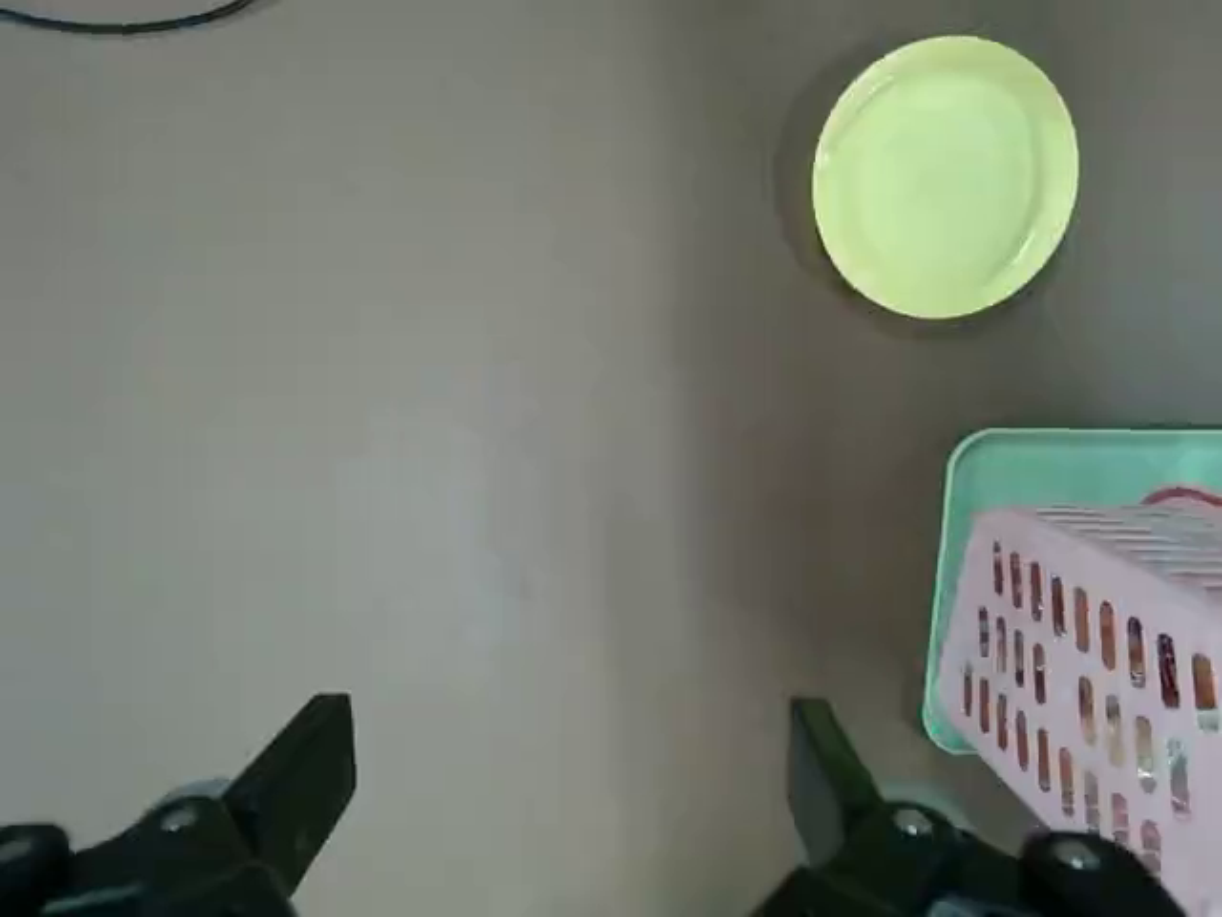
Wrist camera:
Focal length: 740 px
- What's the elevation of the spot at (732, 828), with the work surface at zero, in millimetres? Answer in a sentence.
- It's 0 millimeters up.
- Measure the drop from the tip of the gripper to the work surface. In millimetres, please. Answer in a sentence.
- The tips are 409 millimeters up.
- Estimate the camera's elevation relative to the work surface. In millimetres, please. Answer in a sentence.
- The camera is at 553 millimeters.
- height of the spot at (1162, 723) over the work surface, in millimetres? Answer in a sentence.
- It's 267 millimeters up.
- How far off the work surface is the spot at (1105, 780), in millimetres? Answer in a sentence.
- Its height is 237 millimeters.
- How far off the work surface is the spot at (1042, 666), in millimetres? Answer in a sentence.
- Its height is 172 millimeters.
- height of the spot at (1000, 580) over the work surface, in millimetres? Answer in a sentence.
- Its height is 115 millimeters.
